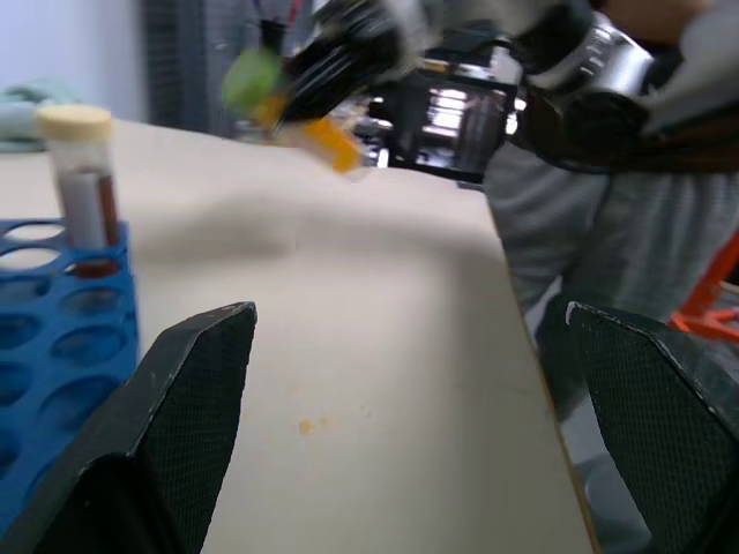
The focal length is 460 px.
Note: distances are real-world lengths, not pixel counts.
How far do you reckon the spot at x=614, y=380 is from the spot at x=196, y=29? Answer: They're about 43 inches apart.
Next, the distance between the spot at x=498, y=19 and the spot at x=357, y=85. Answer: Just about 5 inches.
Please determine whether the spot at x=341, y=394 is closer to the camera than the spot at x=498, y=19. Answer yes or no. Answer: Yes
